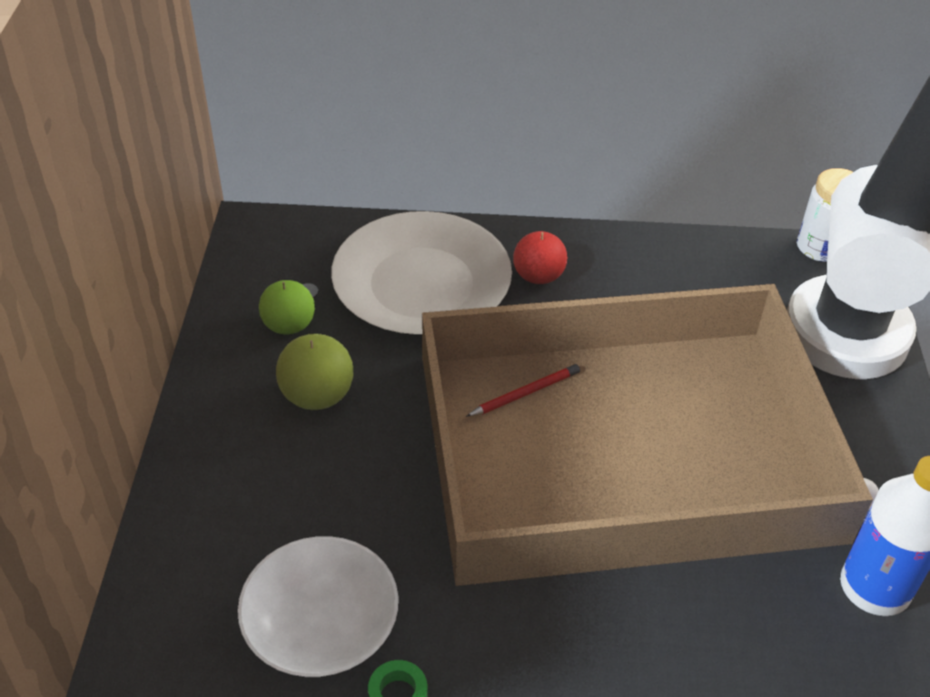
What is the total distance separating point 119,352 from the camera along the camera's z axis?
112.7 centimetres

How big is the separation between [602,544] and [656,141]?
2.056 meters

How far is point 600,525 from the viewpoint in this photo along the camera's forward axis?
107.4cm

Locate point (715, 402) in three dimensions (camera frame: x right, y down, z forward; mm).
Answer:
(276, 60, 1277)

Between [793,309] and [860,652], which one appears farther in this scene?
[793,309]

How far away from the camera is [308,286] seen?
1393 mm

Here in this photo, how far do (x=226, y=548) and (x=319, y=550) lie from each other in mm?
99

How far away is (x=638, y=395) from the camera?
1282mm

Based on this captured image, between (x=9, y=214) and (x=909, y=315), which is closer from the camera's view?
(x=9, y=214)

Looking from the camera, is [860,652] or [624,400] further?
[624,400]

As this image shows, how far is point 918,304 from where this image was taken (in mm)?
2585

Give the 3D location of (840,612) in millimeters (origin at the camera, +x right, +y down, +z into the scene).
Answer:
(358, 252, 1102)

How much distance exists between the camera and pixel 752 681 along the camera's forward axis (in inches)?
41.38

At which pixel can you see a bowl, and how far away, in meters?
(318,606), 1.091 meters

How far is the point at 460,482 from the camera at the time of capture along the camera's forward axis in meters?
1.195

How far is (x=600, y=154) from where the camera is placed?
2.941 metres

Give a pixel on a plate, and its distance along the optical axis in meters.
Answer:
(419, 269), 1.415 meters

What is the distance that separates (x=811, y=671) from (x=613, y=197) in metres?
1.888

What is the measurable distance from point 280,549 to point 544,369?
1.235 feet
